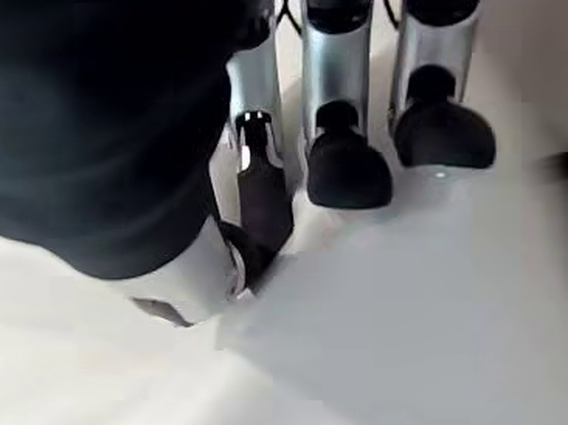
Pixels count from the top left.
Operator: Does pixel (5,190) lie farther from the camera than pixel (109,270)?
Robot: No.
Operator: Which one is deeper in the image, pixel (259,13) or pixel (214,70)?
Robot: pixel (259,13)
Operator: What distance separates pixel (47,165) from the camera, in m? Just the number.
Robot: 0.066
